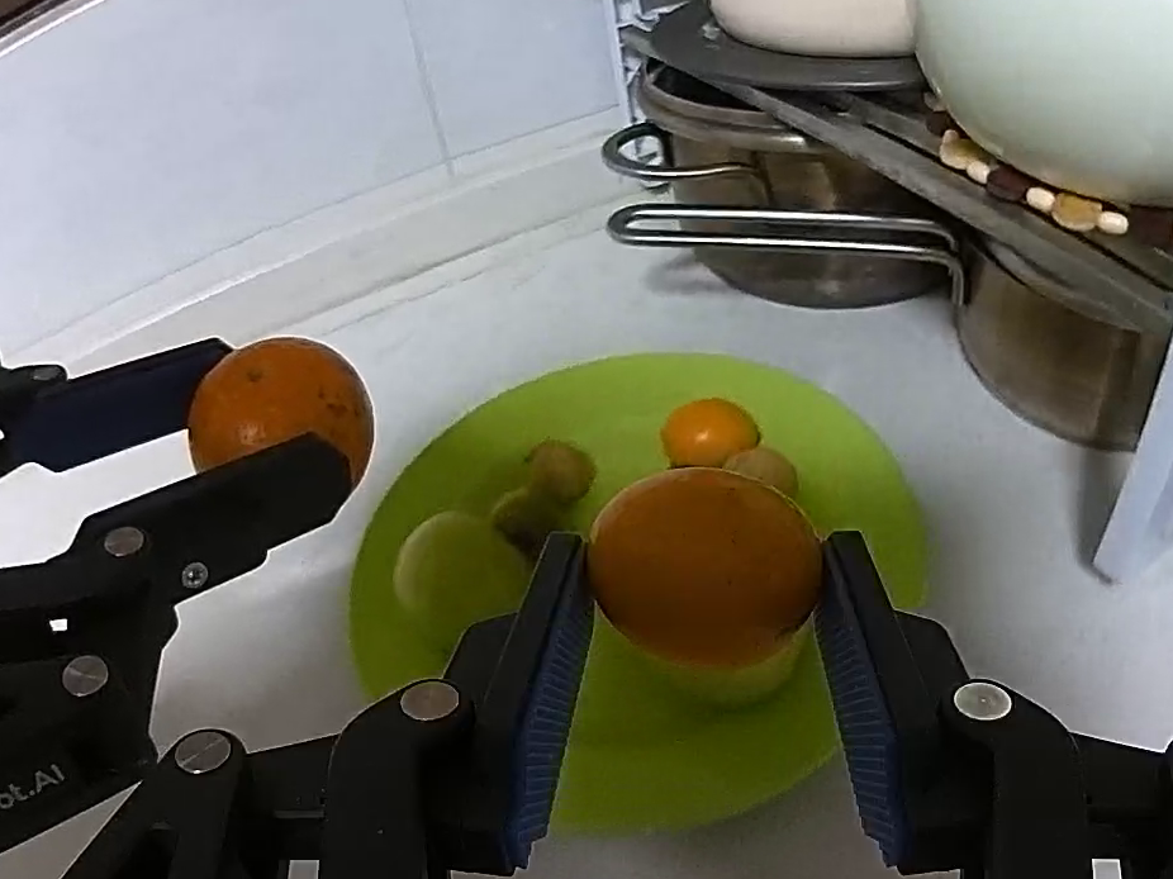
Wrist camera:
Q1. How wide is the large orange @ (702,560) where the fingers would close on it?
A1. 34 millimetres

Q2. How much distance lies between the small orange @ (272,389) and the plate @ (653,755), point to point?
A2. 164 millimetres

Q3. Camera-wise, the plate @ (653,755) or the smaller orange @ (708,430), which is closer?
A3. The plate

